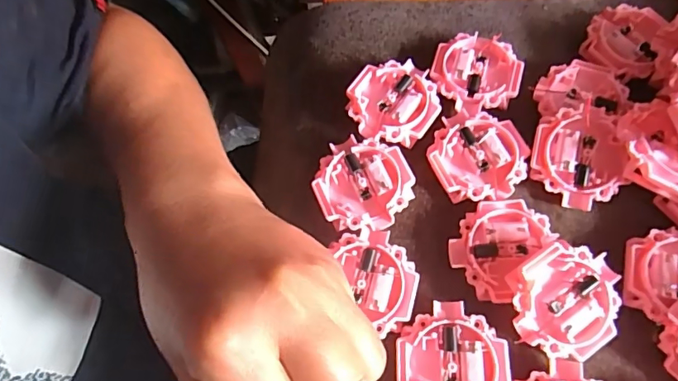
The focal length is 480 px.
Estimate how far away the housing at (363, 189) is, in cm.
26.6
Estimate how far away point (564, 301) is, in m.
0.222
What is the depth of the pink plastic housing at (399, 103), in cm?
28.5
